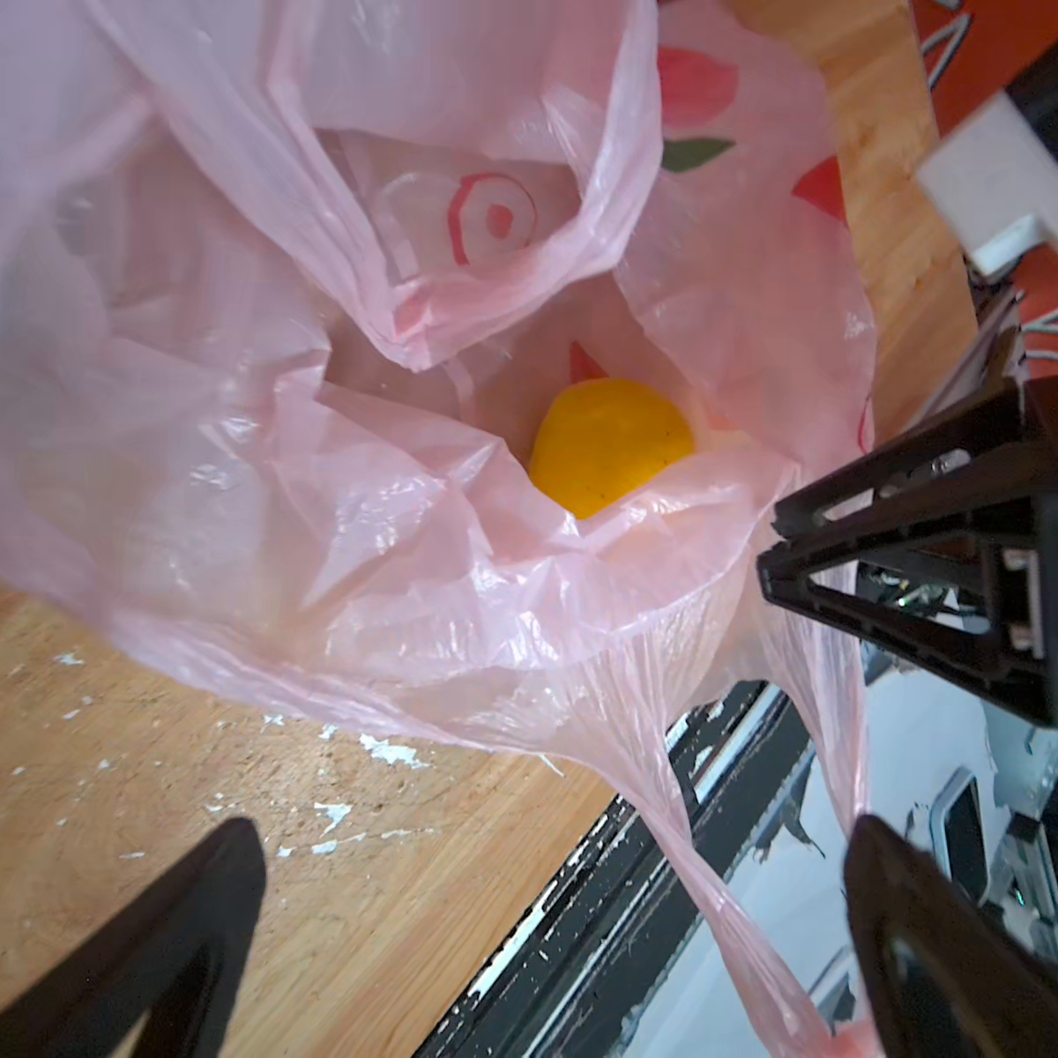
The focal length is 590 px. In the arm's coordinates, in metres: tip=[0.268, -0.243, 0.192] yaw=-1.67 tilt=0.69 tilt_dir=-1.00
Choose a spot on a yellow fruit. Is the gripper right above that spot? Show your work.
Yellow fruit: at (615, 431)
Where the gripper would land: (363, 675)
Gap right in the image ≈ 0.108 m
Gap up in the image ≈ 0.072 m
Image right, in the arm's axes = (cos(yaw), sin(yaw)) = (cos(-1.67), sin(-1.67)) = (-0.099, -0.995)
Image up, in the arm's axes = (-sin(yaw), cos(yaw)) = (0.995, -0.099)
Move = gap right * image right + gap up * image up = 0.108 * (-0.099, -0.995) + 0.072 * (0.995, -0.099) = (0.061, -0.115) m
Target = tip + move = (0.268, -0.243) + (0.061, -0.115) = (0.329, -0.358) m
Distance to move = sqrt(0.061^2 + (-0.115)^2) = 0.130 m
Lined up (within 0.02 m)? 0.130 >= 0.02, so no
